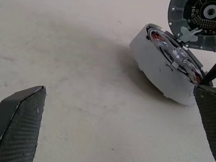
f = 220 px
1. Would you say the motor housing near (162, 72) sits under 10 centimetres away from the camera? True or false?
false
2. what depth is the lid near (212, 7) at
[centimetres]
22.2 centimetres
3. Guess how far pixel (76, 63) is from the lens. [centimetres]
20.1 centimetres
